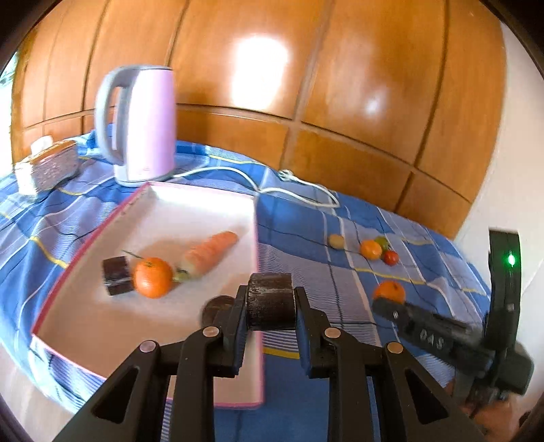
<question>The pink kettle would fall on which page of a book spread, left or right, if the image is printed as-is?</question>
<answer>Left</answer>
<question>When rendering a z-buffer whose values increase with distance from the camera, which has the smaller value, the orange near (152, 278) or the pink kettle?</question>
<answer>The orange</answer>
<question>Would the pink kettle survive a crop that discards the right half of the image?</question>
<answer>Yes</answer>
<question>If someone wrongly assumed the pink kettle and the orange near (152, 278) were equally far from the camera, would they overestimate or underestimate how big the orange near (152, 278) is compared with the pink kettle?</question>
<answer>Overestimate</answer>
